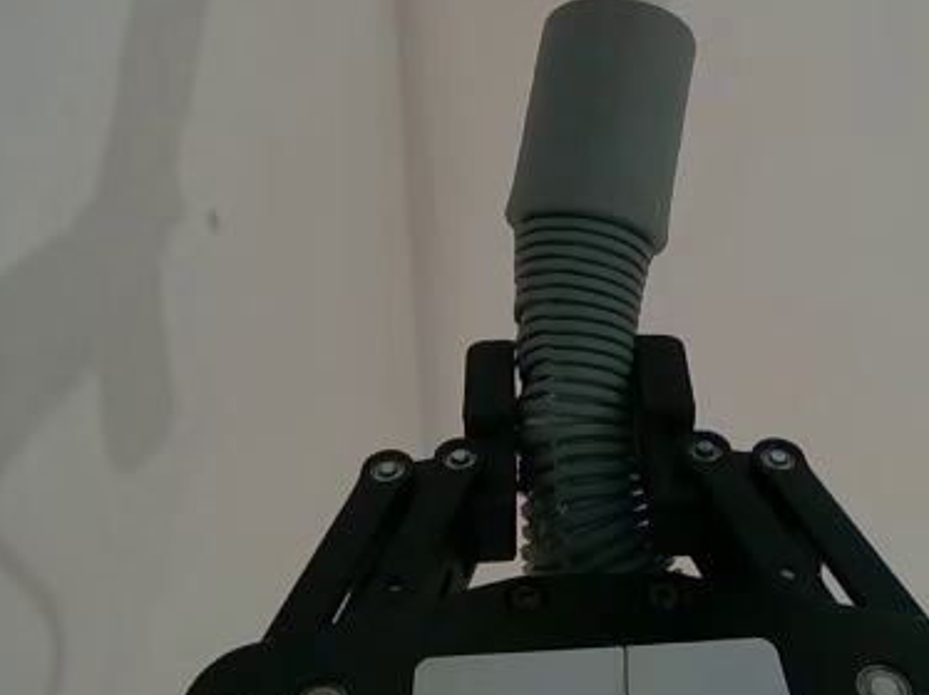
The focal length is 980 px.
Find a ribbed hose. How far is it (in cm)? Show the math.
Pixel: (580, 266)
Edge pixels: (523, 395), (630, 392)
Size in the image = √((630 - 523)² + (395 - 392)²) = 107 px
Real size ≈ 1.7 cm
Depth = focal length · real size / size in the image = 980 · 1.7 / 107 = 15.6 cm
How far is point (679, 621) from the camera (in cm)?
11.4
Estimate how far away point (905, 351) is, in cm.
42.6
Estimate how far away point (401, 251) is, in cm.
35.6
